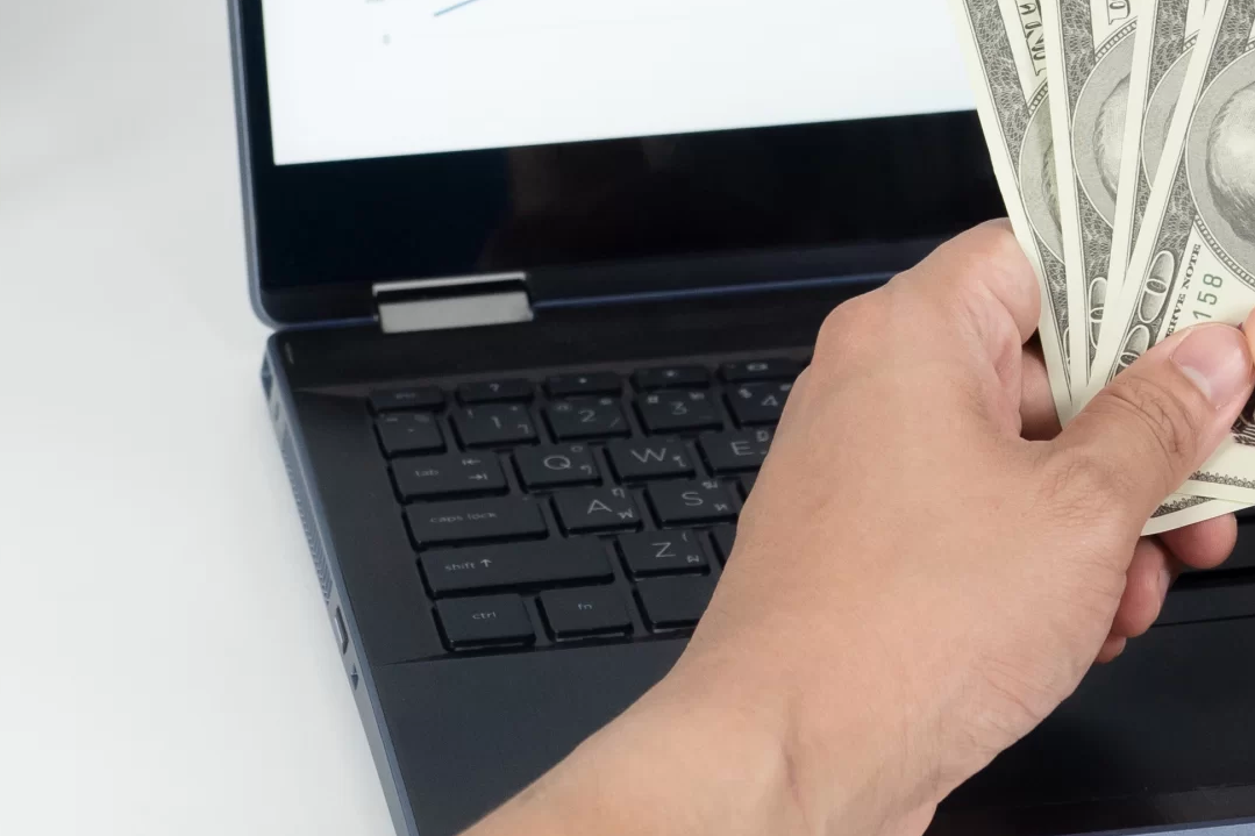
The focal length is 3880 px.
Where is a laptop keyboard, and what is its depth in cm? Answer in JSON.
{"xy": [577, 495], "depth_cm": 74.1}
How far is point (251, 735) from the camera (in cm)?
71.0
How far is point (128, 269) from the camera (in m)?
0.865
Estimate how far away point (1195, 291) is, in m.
0.703
